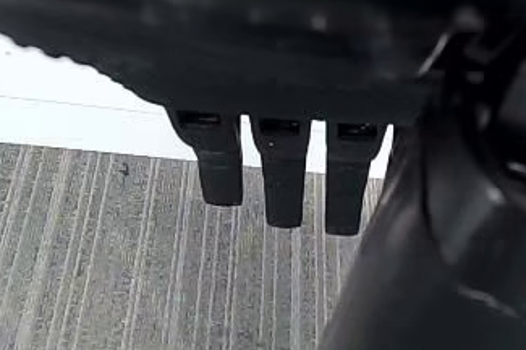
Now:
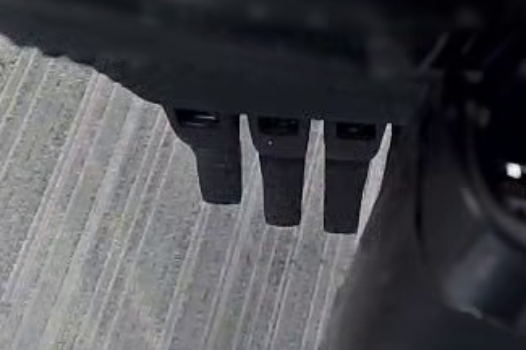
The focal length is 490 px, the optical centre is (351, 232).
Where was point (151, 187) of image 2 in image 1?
[70, 318]
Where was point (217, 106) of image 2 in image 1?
on the gripper
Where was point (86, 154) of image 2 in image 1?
[0, 304]
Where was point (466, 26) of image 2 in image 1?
on the gripper
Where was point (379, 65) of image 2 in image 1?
on the gripper
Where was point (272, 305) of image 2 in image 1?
out of view
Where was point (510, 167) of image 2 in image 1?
on the gripper
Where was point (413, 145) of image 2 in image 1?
on the gripper
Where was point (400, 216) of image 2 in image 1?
on the gripper
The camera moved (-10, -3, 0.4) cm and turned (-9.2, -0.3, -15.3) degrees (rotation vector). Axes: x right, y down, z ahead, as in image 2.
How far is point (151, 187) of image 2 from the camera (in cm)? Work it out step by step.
Same point in image 1: (70, 318)
Lens distortion: small
Corrected for the turn = (70, 318) rotated by (9.2, 0.3, 15.3) degrees = (72, 163)
Shift in x = 72 − 151 = -79 px
Pixels from centre = 72 − 351 = -279 px
Depth = (focal length × move right − pixels from centre × move ahead) / shift = (490 × (-10) − (-279) × 0.4) / (-79) = (-4900 − (-111.6)) / (-79) = -4788.4 / (-79) = 60.6 cm
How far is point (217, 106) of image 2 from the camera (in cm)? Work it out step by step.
Same point in image 1: it moves with the camera, so can't triangulate
Estimated depth ≈ 8.9 cm
